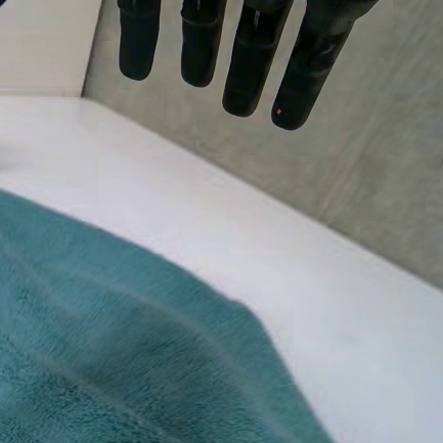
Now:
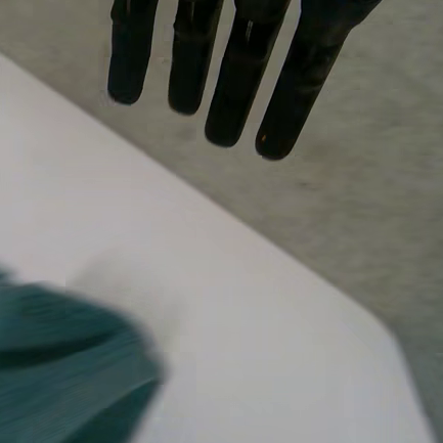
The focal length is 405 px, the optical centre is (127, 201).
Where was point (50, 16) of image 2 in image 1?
[310, 129]
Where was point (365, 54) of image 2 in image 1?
out of view
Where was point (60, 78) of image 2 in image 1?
[326, 195]
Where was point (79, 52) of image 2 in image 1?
[351, 165]
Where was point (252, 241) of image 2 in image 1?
out of view
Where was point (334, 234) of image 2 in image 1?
out of view
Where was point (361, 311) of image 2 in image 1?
out of view
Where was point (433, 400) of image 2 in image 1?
out of view
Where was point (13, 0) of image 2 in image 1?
[263, 117]
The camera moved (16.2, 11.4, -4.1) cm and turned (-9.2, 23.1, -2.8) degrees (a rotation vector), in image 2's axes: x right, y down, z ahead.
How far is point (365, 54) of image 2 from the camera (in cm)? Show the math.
Same point in image 1: out of view, so can't triangulate
Estimated depth ≈ 54.6 cm
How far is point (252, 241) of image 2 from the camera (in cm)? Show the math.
Same point in image 1: out of view, so can't triangulate
Estimated depth ≈ 64.9 cm
